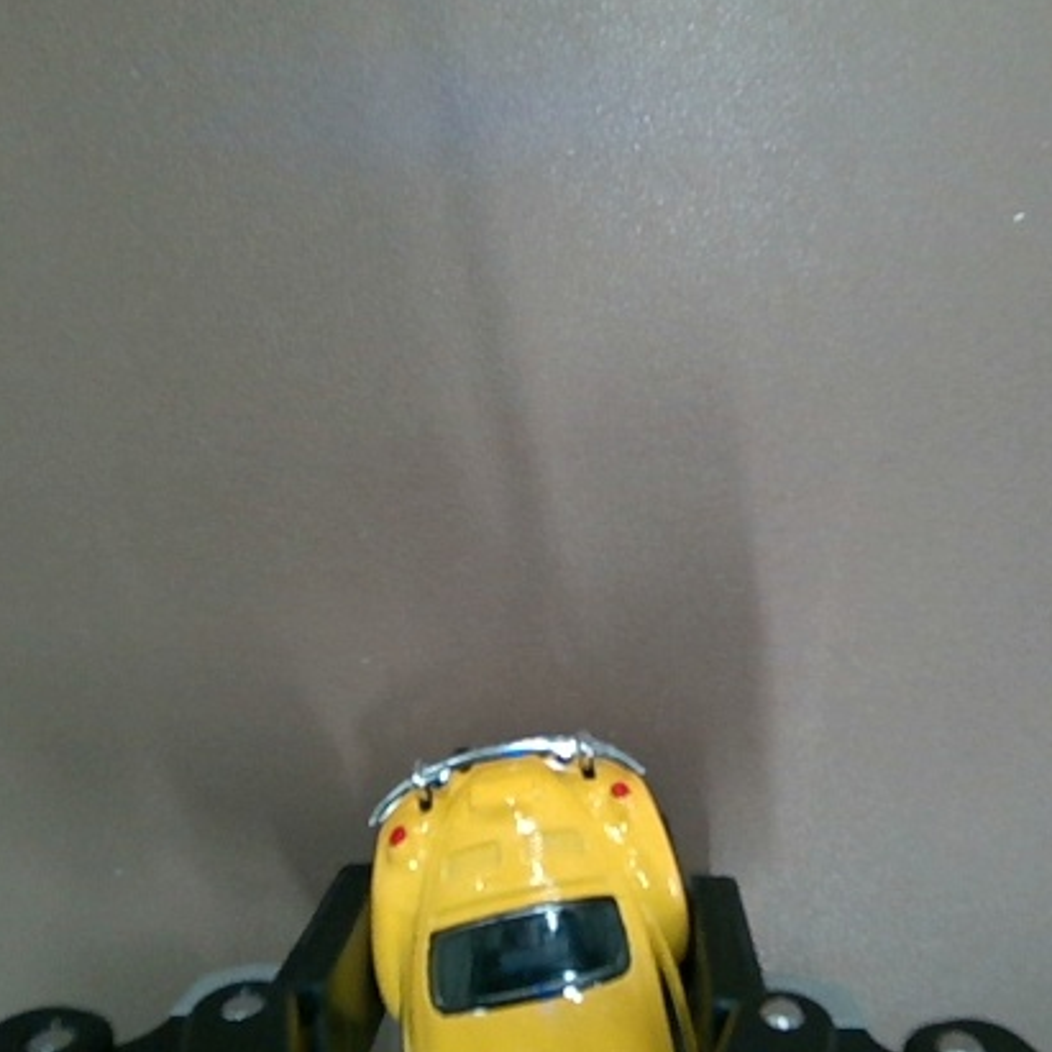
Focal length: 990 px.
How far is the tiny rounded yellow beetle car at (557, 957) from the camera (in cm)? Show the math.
Physical size ≈ 4.3 cm
Endpoints: (374, 969), (685, 950)
Apparent size = √((685 − 374)² + (969 − 950)²) = 312 px
Depth = focal length × physical size / apparent size = 990 × 4.3 / 312 = 13.6 cm
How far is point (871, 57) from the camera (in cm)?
15.3
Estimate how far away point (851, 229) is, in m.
0.155
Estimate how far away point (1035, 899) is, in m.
0.166
